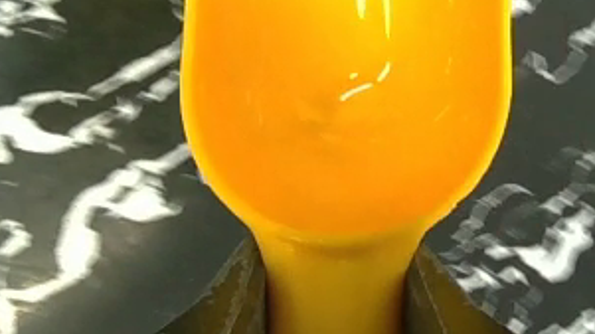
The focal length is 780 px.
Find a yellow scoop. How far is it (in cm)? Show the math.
Pixel: (344, 68)
Edge pixels: (196, 158), (491, 158)
Size in pixels = 491 - 196 = 295 px
Actual size ≈ 4.3 cm
Depth = focal length * actual size / size in pixels = 780 * 4.3 / 295 = 11.4 cm
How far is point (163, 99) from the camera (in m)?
0.266
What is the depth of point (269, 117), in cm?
11.5
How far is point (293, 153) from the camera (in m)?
0.115
